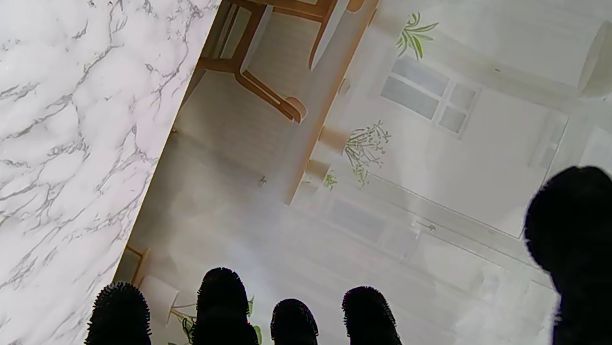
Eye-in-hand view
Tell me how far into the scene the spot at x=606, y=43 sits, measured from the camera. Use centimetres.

roughly 59.0 centimetres

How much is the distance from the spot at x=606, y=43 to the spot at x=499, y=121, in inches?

roughly 8.7 inches

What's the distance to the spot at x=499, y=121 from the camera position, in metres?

roughly 0.586 metres

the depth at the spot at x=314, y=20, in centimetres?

roughly 63.1 centimetres

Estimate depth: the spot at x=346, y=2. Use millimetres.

roughly 625 millimetres

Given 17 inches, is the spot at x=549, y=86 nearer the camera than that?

no

